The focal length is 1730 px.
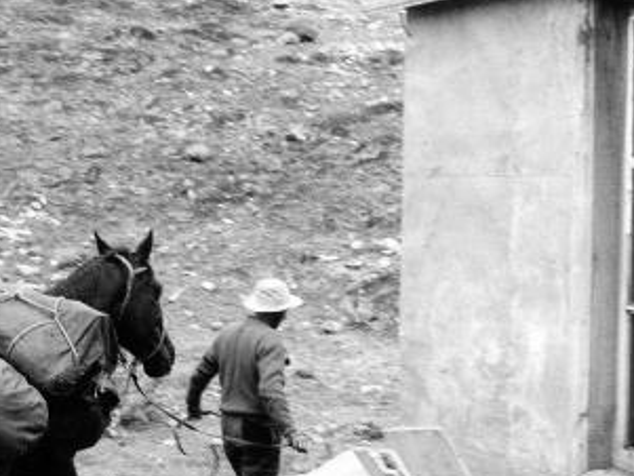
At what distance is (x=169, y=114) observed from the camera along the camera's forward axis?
21.9 metres

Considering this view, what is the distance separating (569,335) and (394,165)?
1482cm

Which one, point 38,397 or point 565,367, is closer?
point 565,367

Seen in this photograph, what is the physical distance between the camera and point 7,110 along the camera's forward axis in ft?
72.1

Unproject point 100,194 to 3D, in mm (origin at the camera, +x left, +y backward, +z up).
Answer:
(2537, -20150, 507)

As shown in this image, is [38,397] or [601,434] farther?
[38,397]

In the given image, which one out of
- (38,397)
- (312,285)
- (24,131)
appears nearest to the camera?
(38,397)

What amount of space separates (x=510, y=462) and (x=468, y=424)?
0.34 m

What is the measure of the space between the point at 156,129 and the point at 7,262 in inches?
150

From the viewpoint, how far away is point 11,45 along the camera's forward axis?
23468mm

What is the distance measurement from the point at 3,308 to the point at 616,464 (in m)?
3.09

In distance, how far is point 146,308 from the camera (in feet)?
30.1

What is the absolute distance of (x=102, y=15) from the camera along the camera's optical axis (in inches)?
962

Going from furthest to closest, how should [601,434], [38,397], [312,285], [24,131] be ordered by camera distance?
1. [24,131]
2. [312,285]
3. [38,397]
4. [601,434]

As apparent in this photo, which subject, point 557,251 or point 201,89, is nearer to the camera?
point 557,251

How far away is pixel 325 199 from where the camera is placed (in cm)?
2022

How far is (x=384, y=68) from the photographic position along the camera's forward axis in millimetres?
23277

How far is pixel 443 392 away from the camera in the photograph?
714 centimetres

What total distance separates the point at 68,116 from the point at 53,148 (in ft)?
2.75

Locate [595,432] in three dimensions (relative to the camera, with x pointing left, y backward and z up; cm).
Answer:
(-99, -621, -70)

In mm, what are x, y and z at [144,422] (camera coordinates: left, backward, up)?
(1414, -14069, -1510)

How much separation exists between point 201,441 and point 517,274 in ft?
24.6

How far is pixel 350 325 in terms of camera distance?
1732cm
